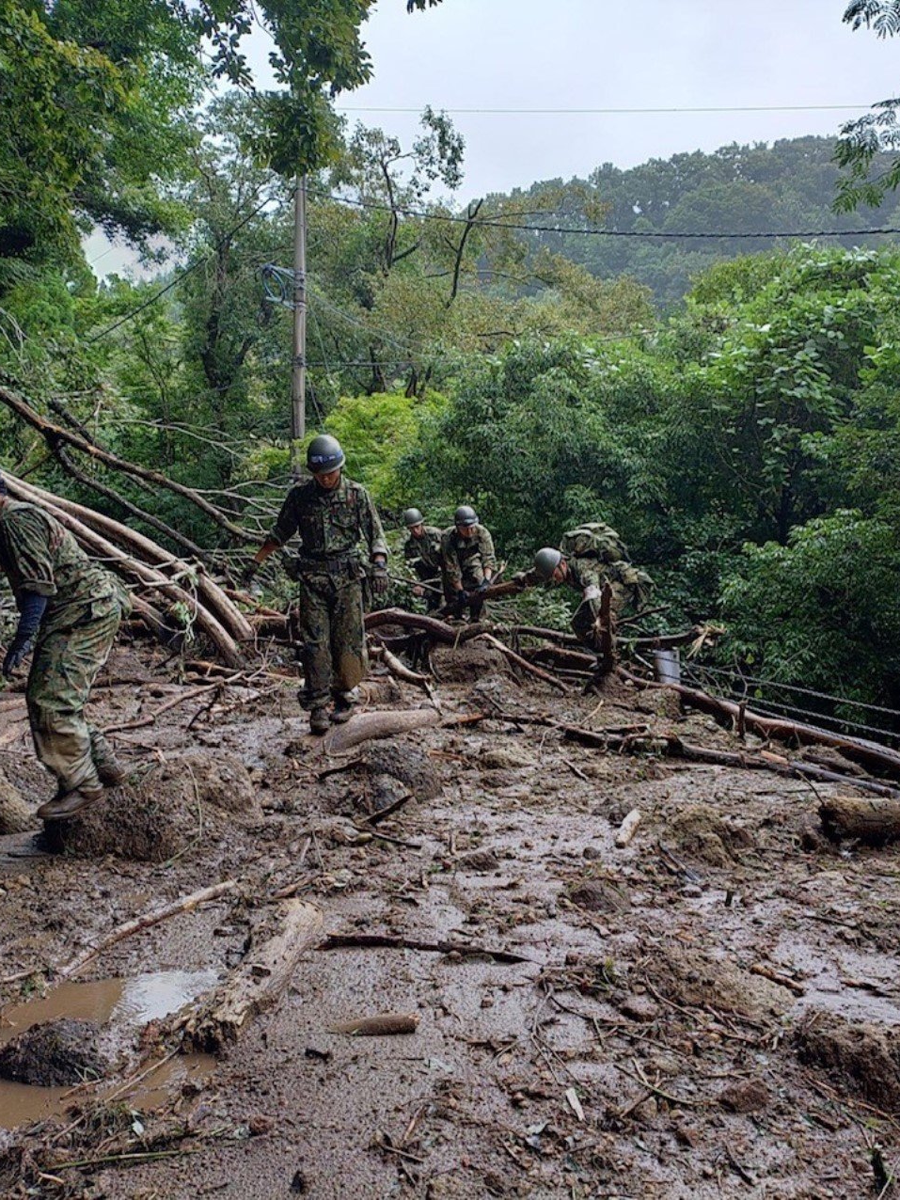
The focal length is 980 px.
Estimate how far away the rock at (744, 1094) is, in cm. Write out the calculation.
Edges: (717, 1097), (772, 1097)
Physical span ~ 14.9 cm
Apparent span = 772 - 717 = 55 px
Distance = focal length * physical span / apparent span = 980 * 14.9 / 55 = 265.5 cm
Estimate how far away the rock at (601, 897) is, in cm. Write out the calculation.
Edges: (566, 893), (628, 898)
Physical span ~ 26.2 cm
Apparent span = sqrt((628 - 566)**2 + (898 - 893)**2) = 62 px
Distance = focal length * physical span / apparent span = 980 * 26.2 / 62 = 414.1 cm
